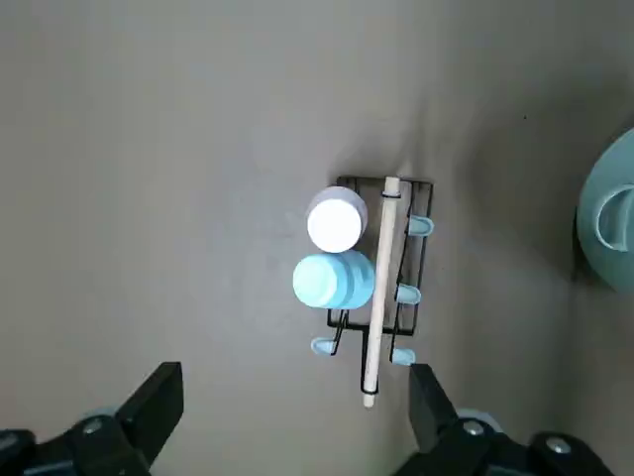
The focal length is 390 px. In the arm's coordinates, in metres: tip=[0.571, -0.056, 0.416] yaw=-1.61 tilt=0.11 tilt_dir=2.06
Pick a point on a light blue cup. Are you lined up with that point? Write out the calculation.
Light blue cup: at (329, 280)
Going straight down, the gripper lands at: (338, 248)
Gap right in the image ≈ -0.010 m
Gap up in the image ≈ -0.034 m
Image right, in the arm's axes = (cos(yaw), sin(yaw)) = (cos(-1.61), sin(-1.61)) = (-0.039, -0.999)
Image up, in the arm's axes = (-sin(yaw), cos(yaw)) = (0.999, -0.039)
Move = gap right × image right + gap up × image up = -0.010 × (-0.039, -0.999) + (-0.034) × (0.999, -0.039) = (-0.034, 0.011) m
New position = tip + move = (0.571, -0.056) + (-0.034, 0.011) = (0.537, -0.045) m
Distance to move = √((-0.034)² + 0.011²) = 0.036 m
Lined up (within 0.02 m)? 0.036 ≥ 0.02, so no
